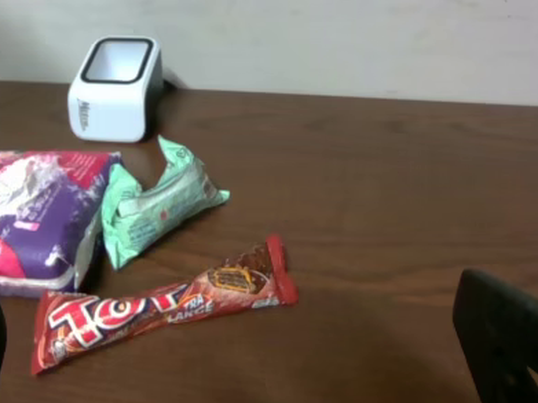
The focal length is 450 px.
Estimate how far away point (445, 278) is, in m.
0.315
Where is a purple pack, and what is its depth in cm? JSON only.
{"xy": [3, 234], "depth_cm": 28.8}
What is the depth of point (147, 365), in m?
0.265
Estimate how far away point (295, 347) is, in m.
0.272
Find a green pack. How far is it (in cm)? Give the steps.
Pixel: (141, 213)
Endpoints: (103, 225), (201, 163)
Apparent span = √((201 - 103)² + (225 - 163)²) = 116 px
Physical span ≈ 9.0 cm
Distance from the camera = focal length · physical span / apparent span = 450 · 9.0 / 116 = 34.9 cm
